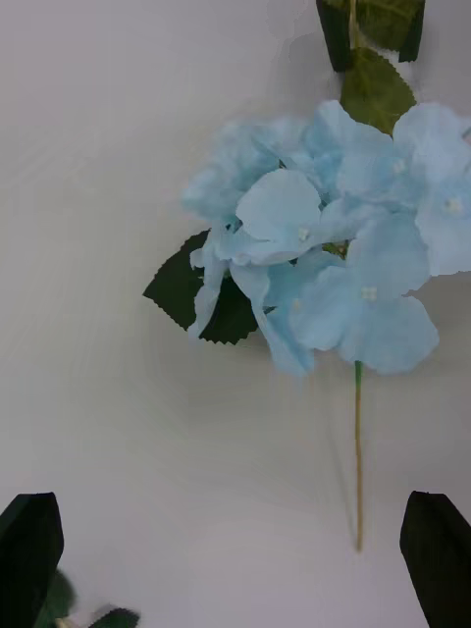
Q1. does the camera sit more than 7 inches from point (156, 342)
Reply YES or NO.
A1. YES.

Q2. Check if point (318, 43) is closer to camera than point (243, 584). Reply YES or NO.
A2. YES.

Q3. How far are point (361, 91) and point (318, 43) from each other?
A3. 1.6 inches.

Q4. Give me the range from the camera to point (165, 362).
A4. 10.5 inches.

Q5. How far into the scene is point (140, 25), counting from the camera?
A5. 9.2 inches.

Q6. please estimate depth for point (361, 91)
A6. 8.7 inches.

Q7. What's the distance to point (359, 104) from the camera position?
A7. 8.8 inches.

